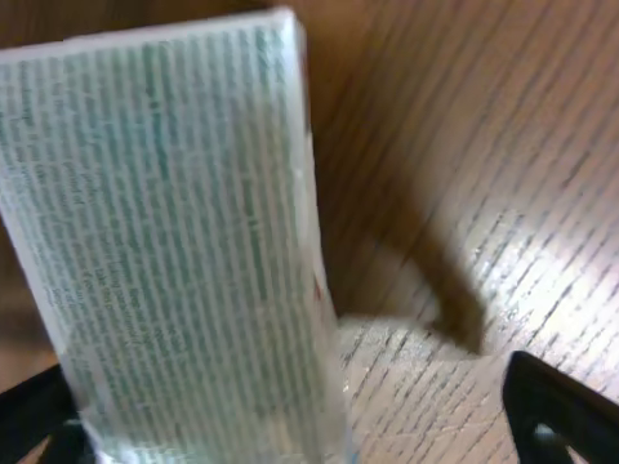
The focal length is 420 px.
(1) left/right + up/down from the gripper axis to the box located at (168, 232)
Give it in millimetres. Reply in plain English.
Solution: Adjust 23 mm left and 41 mm up.
